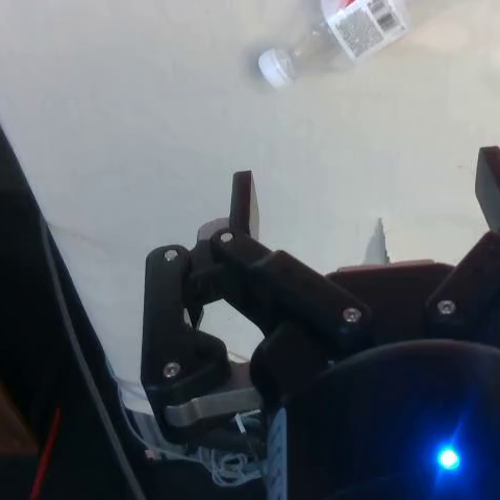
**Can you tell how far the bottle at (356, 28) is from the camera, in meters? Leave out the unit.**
0.482

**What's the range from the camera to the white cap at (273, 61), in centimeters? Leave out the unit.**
52.6

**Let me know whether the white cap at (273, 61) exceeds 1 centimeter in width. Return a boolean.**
true

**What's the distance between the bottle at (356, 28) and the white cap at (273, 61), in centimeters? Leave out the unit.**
7.9

